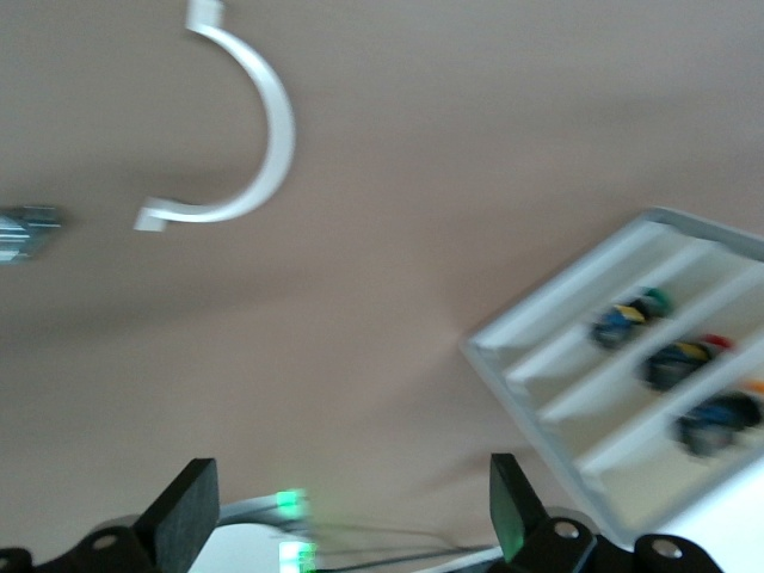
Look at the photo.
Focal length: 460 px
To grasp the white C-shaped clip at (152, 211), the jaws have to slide left.
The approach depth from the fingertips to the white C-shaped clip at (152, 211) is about 25.7 cm.
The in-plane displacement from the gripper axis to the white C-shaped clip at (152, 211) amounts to 19.9 cm left and 11.2 cm up.
